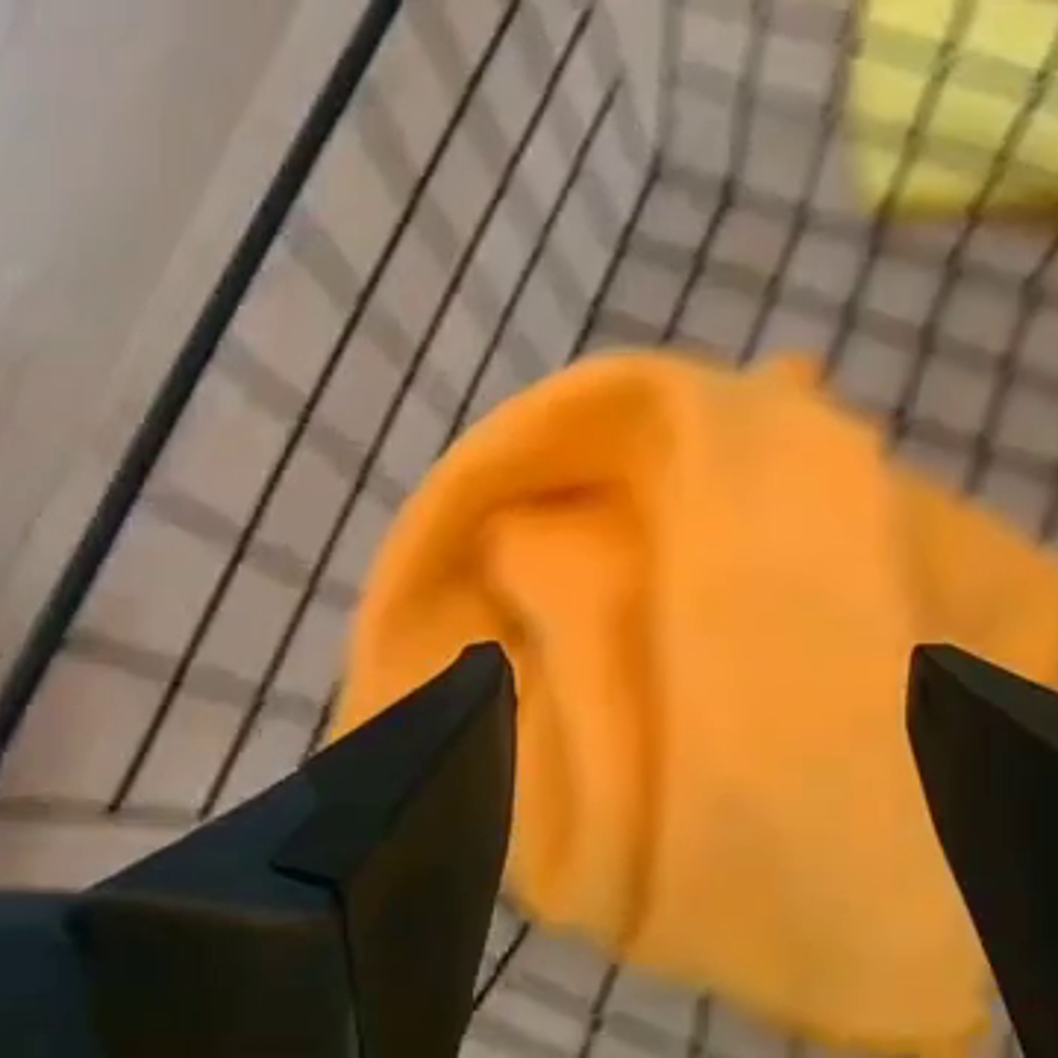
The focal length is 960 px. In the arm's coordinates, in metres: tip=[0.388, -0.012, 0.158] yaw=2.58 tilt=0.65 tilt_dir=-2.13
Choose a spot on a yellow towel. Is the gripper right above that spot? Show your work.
Yellow towel: pixel (736, 662)
Spot straight below the gripper: (667, 772)
Gap right in the image ≈ 0.016 m
Gap up in the image ≈ 0.024 m
Image right, in the arm's axes = (cos(yaw), sin(yaw)) = (cos(2.58), sin(2.58)) = (-0.846, 0.533)
Image up, in the arm's axes = (-sin(yaw), cos(yaw)) = (-0.533, -0.846)
Move = gap right × image right + gap up × image up = 0.016 × (-0.846, 0.533) + 0.024 × (-0.533, -0.846) = (-0.026, -0.012) m
Goal = tip + move = (0.388, -0.012) + (-0.026, -0.012) = (0.362, -0.024) m
Length of the move = √((-0.026)² + (-0.012)²) = 0.029 m
Lined up (within 0.02 m)? 0.029 ≥ 0.02, so no
